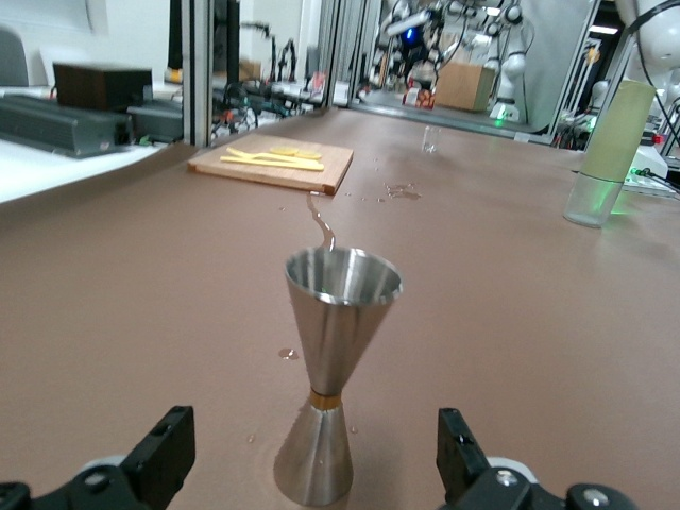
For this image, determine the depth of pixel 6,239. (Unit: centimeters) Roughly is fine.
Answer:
The camera is 38 centimeters from pixel 6,239.
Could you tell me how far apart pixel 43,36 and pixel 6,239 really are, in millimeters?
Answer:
Roughly 2701 millimeters in a straight line.
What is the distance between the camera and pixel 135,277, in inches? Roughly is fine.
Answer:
About 14 inches.
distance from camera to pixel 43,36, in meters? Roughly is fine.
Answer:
Around 2.32 meters.
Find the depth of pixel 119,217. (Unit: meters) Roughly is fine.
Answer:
Roughly 0.46 meters.
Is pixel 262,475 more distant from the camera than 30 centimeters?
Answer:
no
